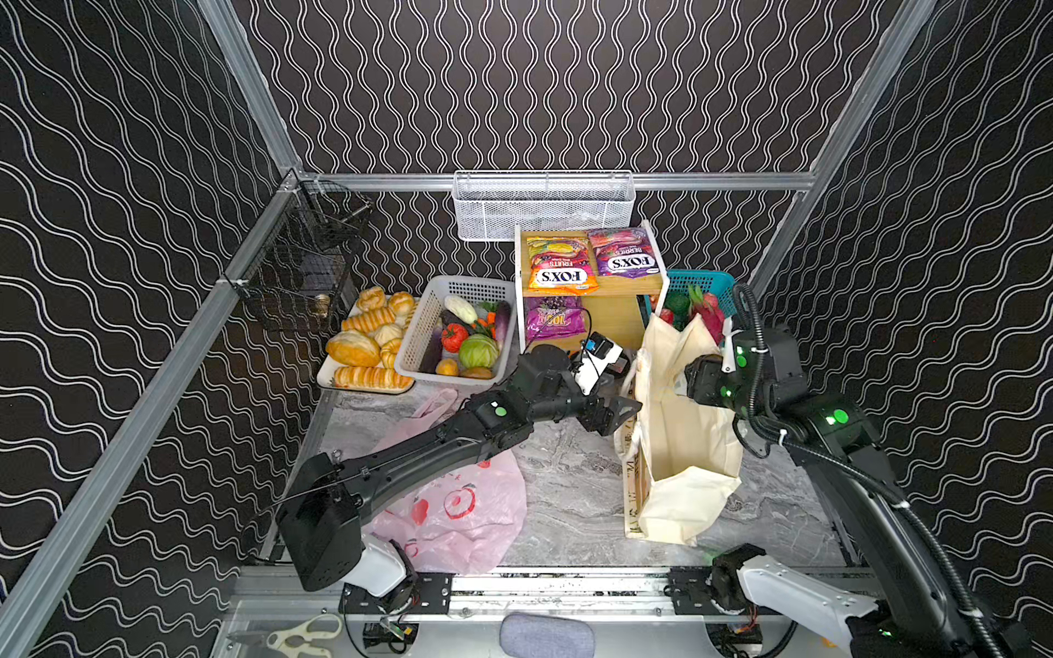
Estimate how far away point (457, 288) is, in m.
1.16
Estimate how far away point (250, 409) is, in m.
0.81
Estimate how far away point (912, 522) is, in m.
0.40
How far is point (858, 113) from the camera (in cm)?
82.2
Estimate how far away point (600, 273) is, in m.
0.81
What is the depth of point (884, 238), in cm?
77.4
